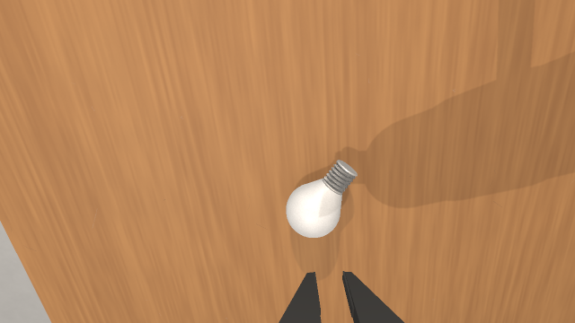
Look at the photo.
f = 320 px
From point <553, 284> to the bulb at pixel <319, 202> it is 23.6 cm.
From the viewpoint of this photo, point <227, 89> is 20.8 cm away.
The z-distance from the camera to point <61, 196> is 23.4 cm.
